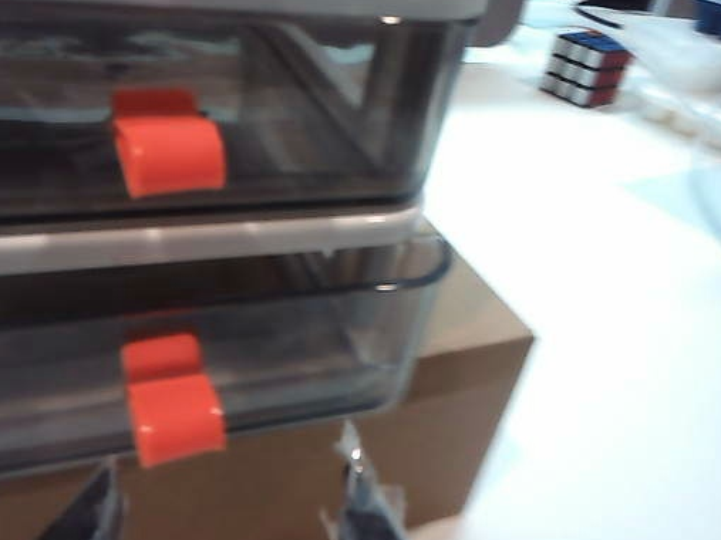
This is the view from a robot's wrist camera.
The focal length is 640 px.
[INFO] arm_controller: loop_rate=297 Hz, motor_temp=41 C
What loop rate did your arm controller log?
297 Hz
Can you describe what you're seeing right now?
I see two see-through grey drawers with red-orange handles stacked on a brown box-like base, with a Rubik's cube on the white surface behind them and the tips of my gripper at the bottom edge.
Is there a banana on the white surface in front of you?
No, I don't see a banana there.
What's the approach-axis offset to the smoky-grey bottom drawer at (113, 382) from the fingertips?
Approx. 4.6 cm
